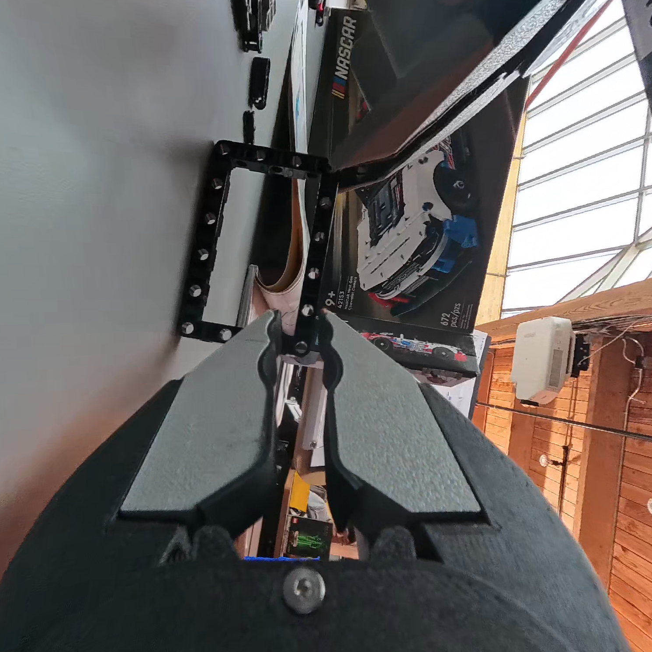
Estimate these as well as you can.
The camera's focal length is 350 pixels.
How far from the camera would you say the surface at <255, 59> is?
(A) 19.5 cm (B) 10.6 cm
A
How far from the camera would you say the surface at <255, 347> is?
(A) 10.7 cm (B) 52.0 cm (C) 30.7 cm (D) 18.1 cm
A
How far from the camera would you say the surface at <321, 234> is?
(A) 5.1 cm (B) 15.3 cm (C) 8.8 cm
B
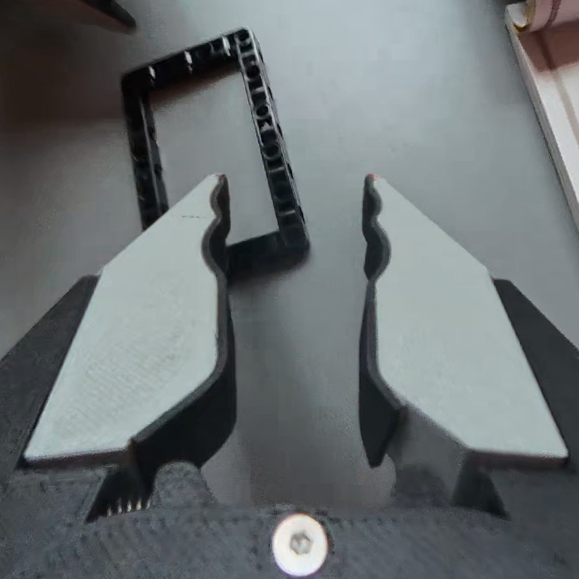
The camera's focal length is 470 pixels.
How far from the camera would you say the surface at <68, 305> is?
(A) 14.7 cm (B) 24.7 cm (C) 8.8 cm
C
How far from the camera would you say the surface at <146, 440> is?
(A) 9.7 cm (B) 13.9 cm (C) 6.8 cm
C
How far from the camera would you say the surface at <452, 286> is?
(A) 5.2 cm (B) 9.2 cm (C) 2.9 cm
B
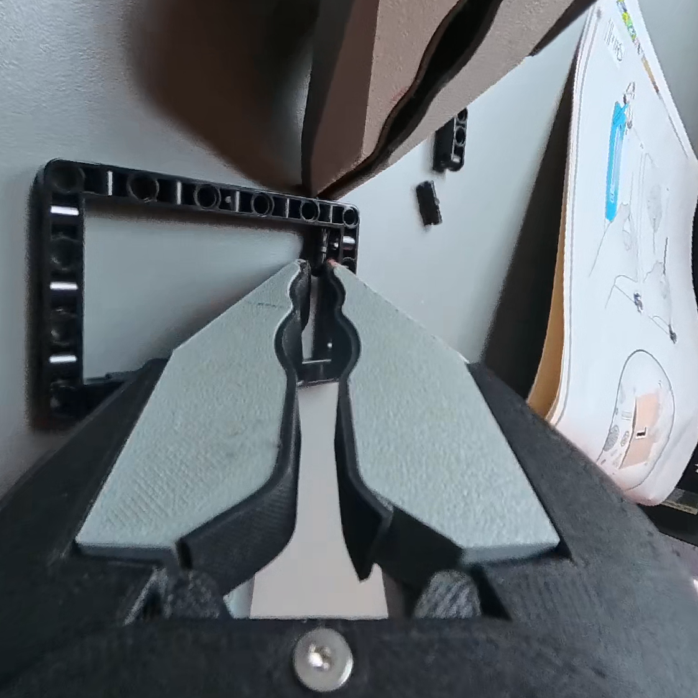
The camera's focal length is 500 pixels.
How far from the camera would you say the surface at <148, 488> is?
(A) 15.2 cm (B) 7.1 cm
B
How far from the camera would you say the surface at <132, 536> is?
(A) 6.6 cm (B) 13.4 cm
A
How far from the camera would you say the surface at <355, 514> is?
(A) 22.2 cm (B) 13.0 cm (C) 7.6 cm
C
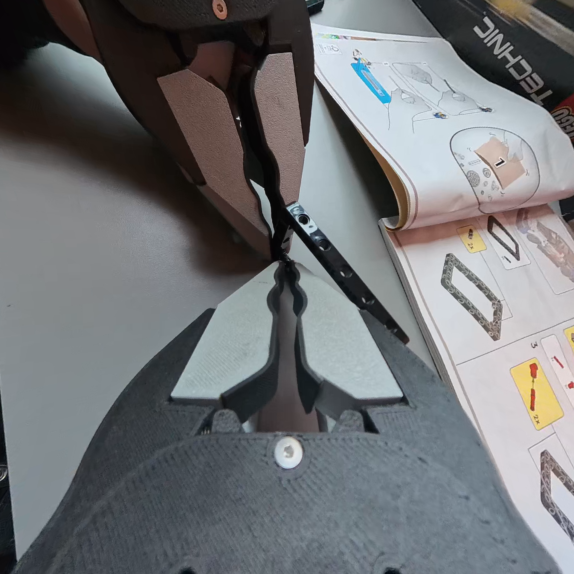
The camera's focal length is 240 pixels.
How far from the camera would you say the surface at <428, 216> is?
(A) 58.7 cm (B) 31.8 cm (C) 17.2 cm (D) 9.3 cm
C
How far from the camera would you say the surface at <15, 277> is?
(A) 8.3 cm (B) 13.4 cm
B
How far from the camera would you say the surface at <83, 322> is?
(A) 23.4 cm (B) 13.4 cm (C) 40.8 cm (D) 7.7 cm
B
